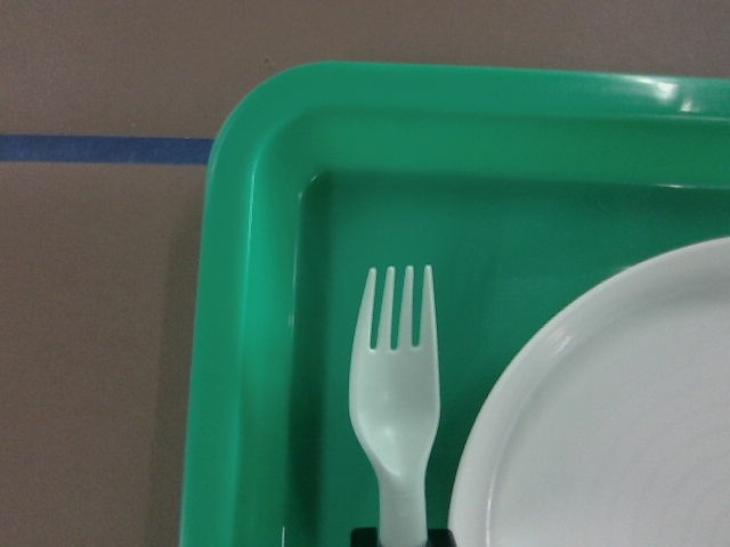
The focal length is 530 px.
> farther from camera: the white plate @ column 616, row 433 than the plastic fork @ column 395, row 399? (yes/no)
yes
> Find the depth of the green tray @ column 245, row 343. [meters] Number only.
0.151
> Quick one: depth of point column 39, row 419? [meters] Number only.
0.178
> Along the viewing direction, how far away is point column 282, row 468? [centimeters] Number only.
17.0
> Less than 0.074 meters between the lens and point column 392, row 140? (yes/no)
no
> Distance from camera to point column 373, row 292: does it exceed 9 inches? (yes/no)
no
